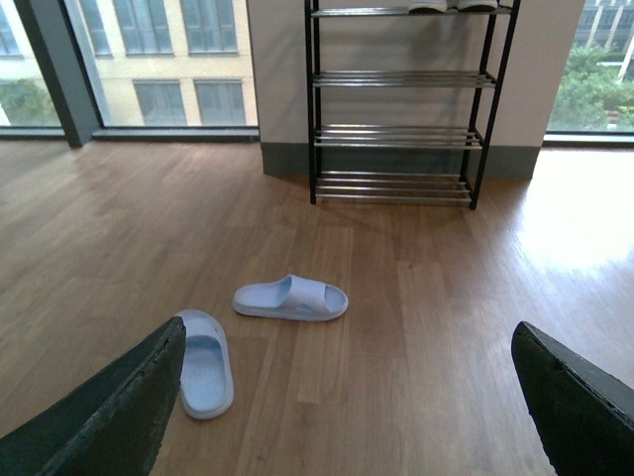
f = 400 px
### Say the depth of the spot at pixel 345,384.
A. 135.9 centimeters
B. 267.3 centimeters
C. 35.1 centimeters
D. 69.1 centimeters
D

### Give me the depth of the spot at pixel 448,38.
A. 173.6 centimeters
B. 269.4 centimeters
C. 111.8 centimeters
C

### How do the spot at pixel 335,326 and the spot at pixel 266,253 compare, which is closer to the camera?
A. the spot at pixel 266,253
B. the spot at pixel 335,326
B

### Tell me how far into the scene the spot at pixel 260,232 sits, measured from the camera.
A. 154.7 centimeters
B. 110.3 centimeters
B

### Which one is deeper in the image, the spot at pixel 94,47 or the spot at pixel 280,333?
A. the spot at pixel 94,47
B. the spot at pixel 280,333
A

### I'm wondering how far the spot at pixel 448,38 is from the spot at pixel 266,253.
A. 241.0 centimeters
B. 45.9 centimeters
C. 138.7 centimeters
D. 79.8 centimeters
D

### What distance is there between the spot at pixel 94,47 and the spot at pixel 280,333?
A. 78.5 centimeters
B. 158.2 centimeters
B

